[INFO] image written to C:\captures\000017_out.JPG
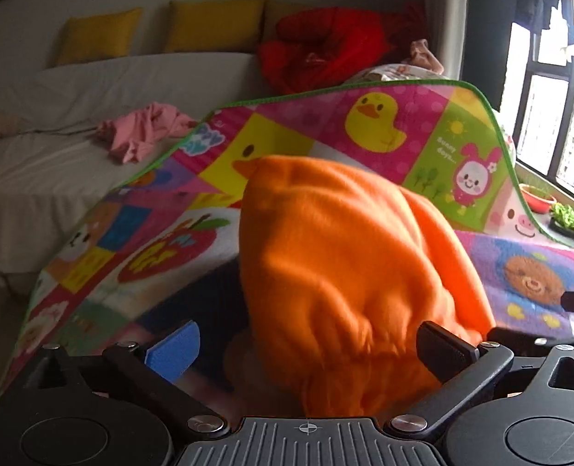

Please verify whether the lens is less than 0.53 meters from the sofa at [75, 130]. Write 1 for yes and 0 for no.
0
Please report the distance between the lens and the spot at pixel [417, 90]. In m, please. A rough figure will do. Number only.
0.58
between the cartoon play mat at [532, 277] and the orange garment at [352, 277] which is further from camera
cartoon play mat
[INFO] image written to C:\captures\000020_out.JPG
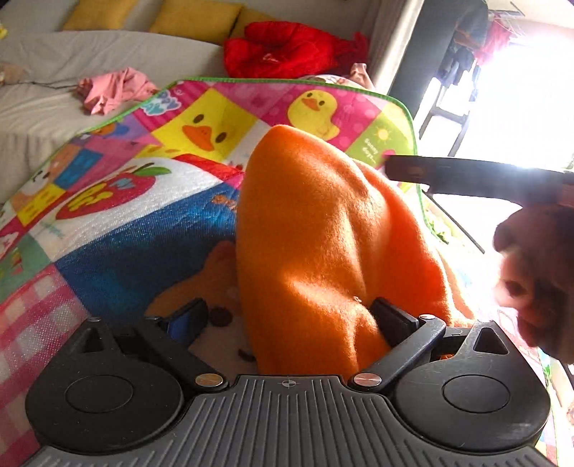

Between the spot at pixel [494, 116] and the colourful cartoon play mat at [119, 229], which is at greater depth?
spot at pixel [494, 116]
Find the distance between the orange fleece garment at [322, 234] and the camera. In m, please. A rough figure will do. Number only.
0.13
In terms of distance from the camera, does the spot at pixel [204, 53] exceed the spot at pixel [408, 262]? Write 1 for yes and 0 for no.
1
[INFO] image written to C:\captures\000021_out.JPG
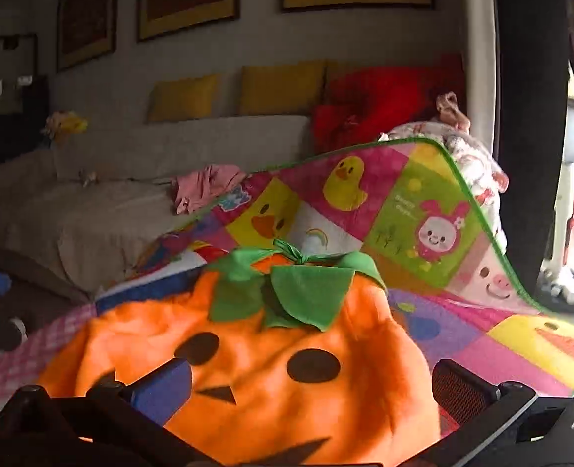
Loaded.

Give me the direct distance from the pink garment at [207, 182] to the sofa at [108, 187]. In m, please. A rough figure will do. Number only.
0.69
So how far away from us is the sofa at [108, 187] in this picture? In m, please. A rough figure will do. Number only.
1.62
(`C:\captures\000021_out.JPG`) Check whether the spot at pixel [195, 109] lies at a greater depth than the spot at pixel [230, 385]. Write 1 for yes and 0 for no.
1
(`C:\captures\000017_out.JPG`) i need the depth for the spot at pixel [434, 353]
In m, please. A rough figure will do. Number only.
0.11
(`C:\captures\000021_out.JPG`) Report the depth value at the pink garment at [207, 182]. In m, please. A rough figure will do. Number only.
1.25
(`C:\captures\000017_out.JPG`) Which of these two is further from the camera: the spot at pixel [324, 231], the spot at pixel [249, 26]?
spot at pixel [249, 26]
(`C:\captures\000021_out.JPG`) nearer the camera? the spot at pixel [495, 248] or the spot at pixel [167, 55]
spot at pixel [495, 248]
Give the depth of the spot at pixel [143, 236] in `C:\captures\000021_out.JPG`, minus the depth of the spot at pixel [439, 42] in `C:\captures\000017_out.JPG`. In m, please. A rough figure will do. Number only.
0.22
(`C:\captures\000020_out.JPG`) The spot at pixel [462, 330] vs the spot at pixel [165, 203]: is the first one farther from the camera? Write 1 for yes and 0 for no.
0
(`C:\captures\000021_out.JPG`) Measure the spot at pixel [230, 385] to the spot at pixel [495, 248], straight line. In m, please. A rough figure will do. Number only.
0.56
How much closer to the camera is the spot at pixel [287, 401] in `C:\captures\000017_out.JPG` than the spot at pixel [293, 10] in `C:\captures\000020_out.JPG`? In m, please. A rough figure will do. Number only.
0.77
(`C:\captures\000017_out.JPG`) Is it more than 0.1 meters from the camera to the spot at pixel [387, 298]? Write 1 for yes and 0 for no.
1
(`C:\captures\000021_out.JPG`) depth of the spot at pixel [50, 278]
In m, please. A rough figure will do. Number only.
1.40
